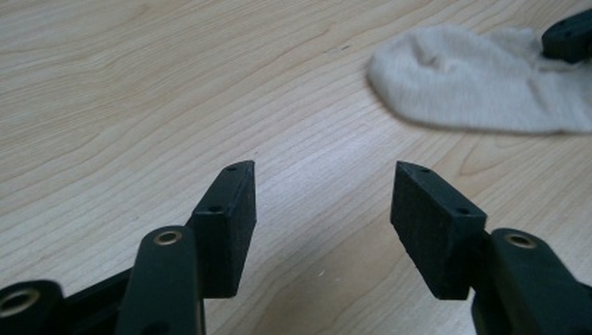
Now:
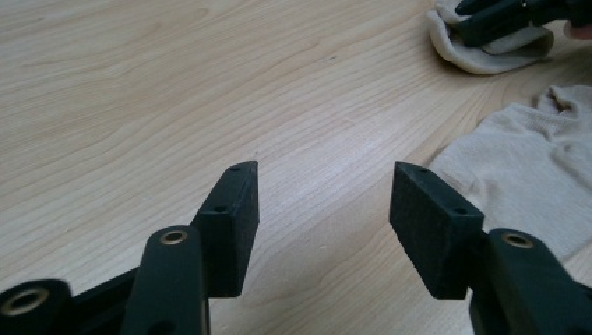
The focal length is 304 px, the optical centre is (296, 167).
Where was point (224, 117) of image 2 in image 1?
[222, 119]
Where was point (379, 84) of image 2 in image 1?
[398, 80]
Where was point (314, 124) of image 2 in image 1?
[325, 128]
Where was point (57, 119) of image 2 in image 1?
[30, 120]
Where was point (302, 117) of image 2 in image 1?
[311, 120]
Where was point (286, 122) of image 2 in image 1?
[294, 125]
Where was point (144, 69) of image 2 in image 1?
[130, 59]
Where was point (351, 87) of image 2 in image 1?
[366, 83]
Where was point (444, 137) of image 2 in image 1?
[473, 144]
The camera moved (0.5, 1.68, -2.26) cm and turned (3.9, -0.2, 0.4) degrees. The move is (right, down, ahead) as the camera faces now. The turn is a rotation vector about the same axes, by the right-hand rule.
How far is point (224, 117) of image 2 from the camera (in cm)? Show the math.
In image 1: (222, 119)
Lens distortion: small
With the camera's turn undone = (222, 119) rotated by (-3.9, 0.2, -0.4) degrees = (223, 141)
Disparity in y = 141 − 117 = 24 px
Pixels from centre = 141 − 167 = -26 px
Depth = (focal length × move down − pixels from centre × move ahead) ÷ disparity = (304 × 1.68 − (-26) × (-2.26)) ÷ 24 = (510.72 − 58.76) ÷ 24 = 451.96 ÷ 24 = 18.8 cm
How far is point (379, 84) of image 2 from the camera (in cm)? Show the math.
In image 1: (398, 80)
Lens distortion: small
With the camera's turn undone = (398, 80) rotated by (-3.9, 0.2, -0.4) degrees = (397, 101)
Disparity in x = 397 − 379 = 18 px
Pixels from centre = 397 − 296 = 101 px
Depth = (focal length × move right − pixels from centre × move ahead) ÷ disparity = (304 × 0.5 − 101 × (-2.26)) ÷ 18 = (152 − (-228.26)) ÷ 18 = 380.26 ÷ 18 = 21.1 cm
